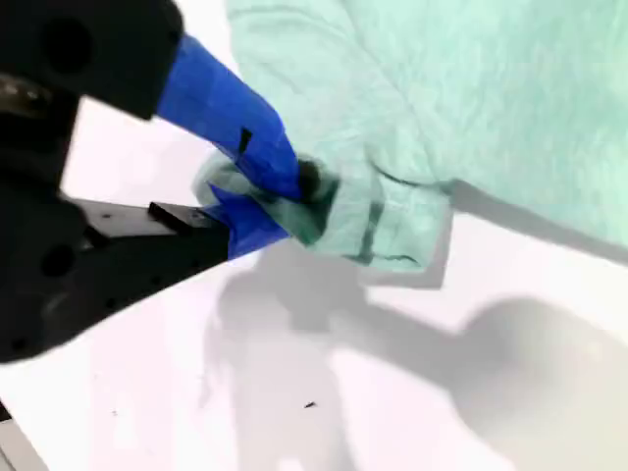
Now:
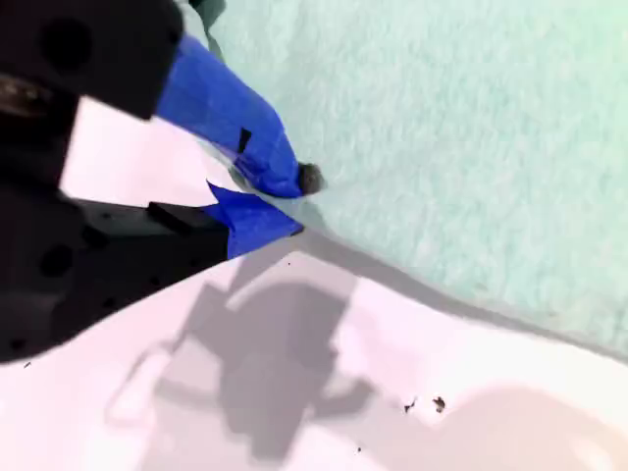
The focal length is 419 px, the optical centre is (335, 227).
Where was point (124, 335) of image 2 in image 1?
[488, 406]
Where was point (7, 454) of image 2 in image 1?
out of view
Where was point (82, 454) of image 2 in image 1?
out of view
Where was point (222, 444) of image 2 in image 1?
out of view
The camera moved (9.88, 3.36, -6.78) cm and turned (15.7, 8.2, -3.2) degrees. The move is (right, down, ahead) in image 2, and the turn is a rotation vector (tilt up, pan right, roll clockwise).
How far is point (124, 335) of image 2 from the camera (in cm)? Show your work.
Match in image 1: (488, 406)
Lens distortion: too large to triangulate
Estimated depth ≈ 16.1 cm
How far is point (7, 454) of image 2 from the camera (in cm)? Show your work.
Match in image 1: out of view, so can't triangulate
Estimated depth ≈ 17.1 cm
